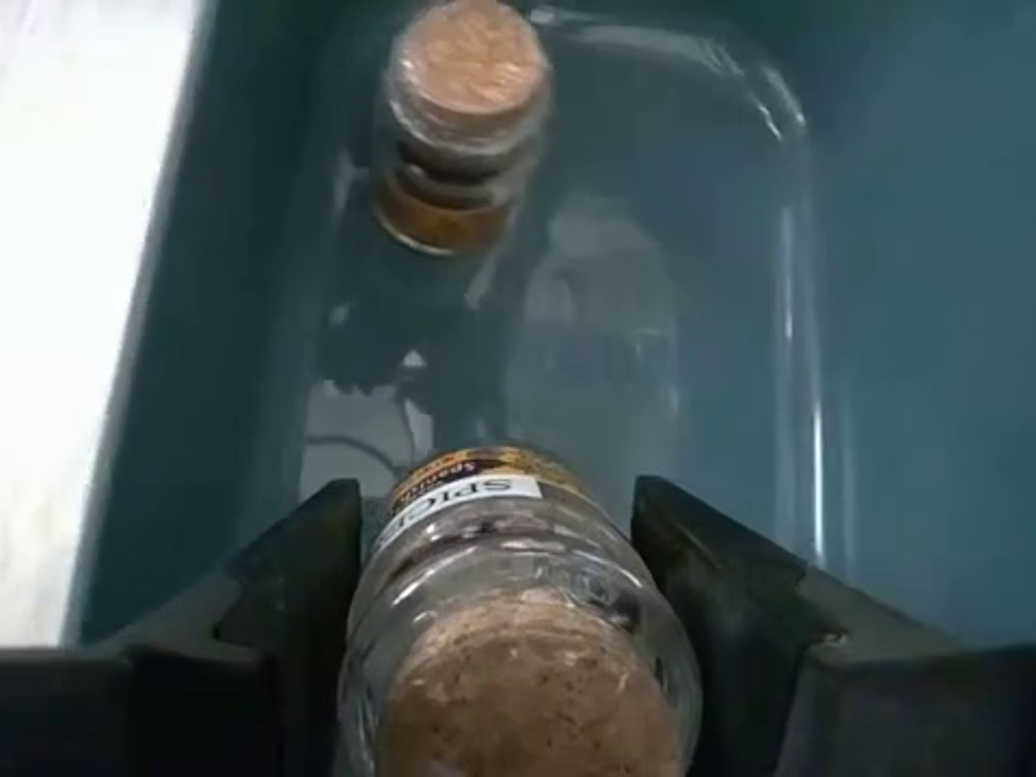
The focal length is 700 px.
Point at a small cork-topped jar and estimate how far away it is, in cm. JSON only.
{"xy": [506, 616], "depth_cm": 6.9}
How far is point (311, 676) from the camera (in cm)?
7.7
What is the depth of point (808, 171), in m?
0.212
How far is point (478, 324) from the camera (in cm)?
19.4
